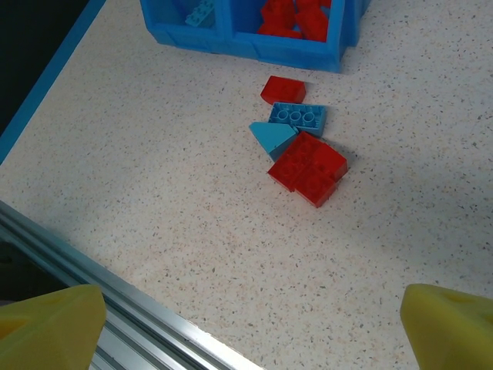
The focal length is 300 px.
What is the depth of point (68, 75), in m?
0.59
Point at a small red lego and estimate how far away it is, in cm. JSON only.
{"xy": [278, 11], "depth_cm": 40.4}
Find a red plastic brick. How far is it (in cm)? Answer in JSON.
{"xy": [283, 90], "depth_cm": 37.8}
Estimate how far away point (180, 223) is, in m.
0.39
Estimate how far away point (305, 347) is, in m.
0.29
